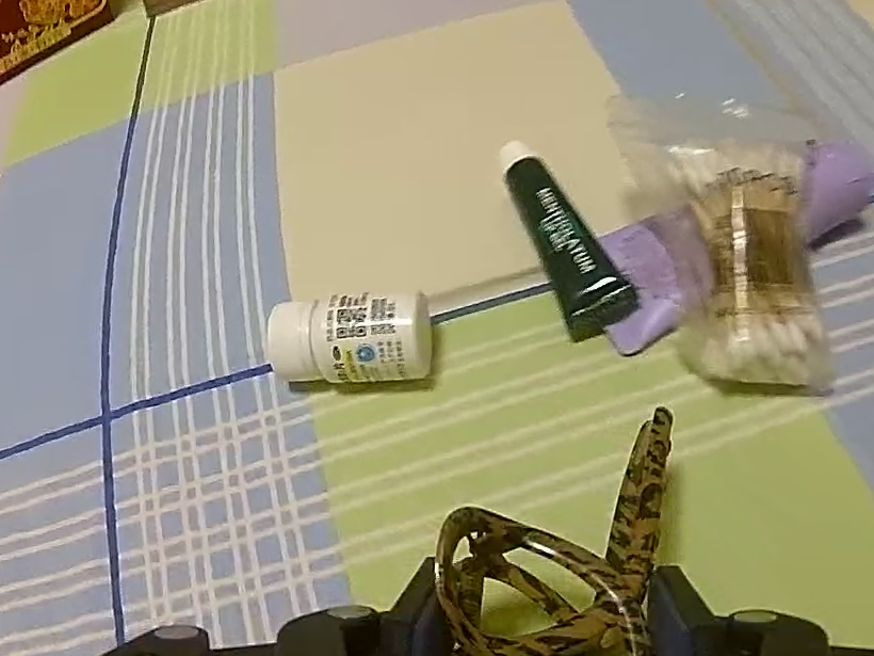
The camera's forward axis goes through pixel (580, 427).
> Provide the 3D position vector of the small white pill bottle in the camera's frame, axes x forward, y left, z up, in centimetres.
[21.7, 5.6, 1.4]
